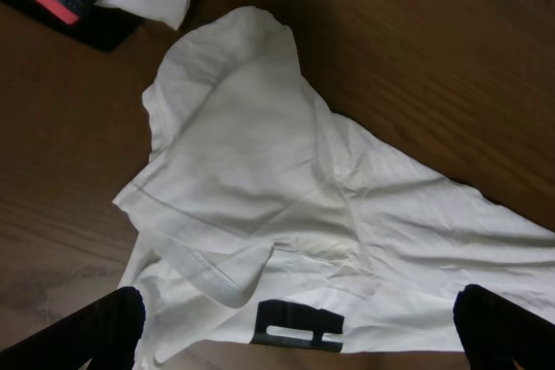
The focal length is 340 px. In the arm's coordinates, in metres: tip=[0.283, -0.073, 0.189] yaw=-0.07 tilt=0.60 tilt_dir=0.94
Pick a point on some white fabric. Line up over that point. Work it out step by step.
White fabric: at (285, 211)
Where the gripper would land: (223, 236)
Error right in the image: about 0.052 m
Error up in the image: about 0.020 m
Image right, in the arm's axes = (cos(yaw), sin(yaw)) = (cos(-0.07), sin(-0.07)) = (0.998, -0.070)
Image up, in the arm's axes = (-sin(yaw), cos(yaw)) = (0.070, 0.998)
Move = error right * image right + error up * image up = 0.052 * (0.998, -0.070) + 0.020 * (0.070, 0.998) = (0.053, 0.016) m
New position = tip + move = (0.283, -0.073) + (0.053, 0.016) = (0.336, -0.057) m
Length of the move = sqrt(0.053^2 + 0.016^2) = 0.055 m
Lined up already (within 0.02 m)? 0.055 >= 0.02, so no
